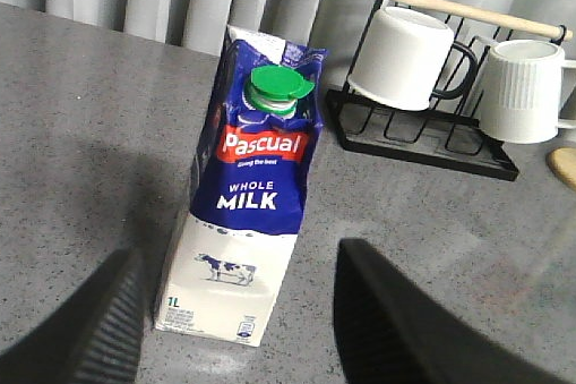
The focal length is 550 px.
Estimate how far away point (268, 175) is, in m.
0.316
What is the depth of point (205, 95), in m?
0.678
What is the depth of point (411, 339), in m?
0.079
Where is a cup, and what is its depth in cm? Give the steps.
Position in the image: (406, 44)
Edges: (363, 42), (470, 85)
Span in pixels = sqrt((470 - 363)**2 + (85 - 42)**2) = 115 px
True span ~ 12.8 cm
Depth = focal length * true span / span in pixels = 550 * 12.8 / 115 = 61.2 cm
